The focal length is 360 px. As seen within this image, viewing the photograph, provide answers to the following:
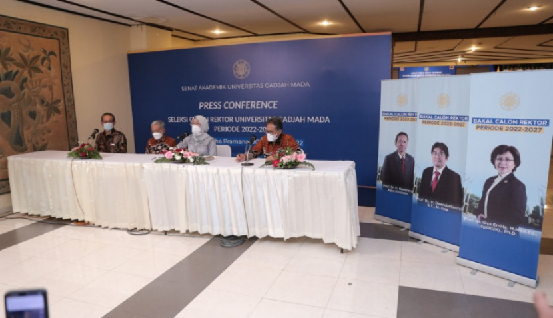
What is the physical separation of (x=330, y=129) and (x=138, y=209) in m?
3.00

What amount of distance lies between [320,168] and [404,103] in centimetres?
142

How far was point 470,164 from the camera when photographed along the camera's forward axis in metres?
3.23

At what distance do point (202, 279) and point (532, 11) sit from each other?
644cm

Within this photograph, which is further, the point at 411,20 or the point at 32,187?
the point at 411,20

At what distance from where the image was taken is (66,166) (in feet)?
14.8

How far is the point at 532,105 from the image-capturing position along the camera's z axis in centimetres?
285

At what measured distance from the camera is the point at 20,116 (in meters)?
5.18

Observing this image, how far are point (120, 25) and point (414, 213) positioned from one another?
605 cm

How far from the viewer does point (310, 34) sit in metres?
7.84

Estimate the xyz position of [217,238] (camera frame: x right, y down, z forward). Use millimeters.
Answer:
(-674, 906, 4168)

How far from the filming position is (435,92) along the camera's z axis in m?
3.72

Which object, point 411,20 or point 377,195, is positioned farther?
point 411,20

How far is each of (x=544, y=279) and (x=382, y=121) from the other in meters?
2.32

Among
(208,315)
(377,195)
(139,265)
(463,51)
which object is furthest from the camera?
(463,51)

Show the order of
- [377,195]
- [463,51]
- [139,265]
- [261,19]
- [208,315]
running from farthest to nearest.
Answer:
[463,51] > [261,19] > [377,195] > [139,265] > [208,315]

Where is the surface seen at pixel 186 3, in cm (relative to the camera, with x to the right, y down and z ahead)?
(-128, -221, 518)

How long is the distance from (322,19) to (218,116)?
2.52 metres

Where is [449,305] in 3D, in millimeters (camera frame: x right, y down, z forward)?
(1298, 1096, 2738)

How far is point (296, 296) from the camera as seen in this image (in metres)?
2.89

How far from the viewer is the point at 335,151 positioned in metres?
5.67

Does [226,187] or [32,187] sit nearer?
[226,187]

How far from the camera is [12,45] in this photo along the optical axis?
198 inches
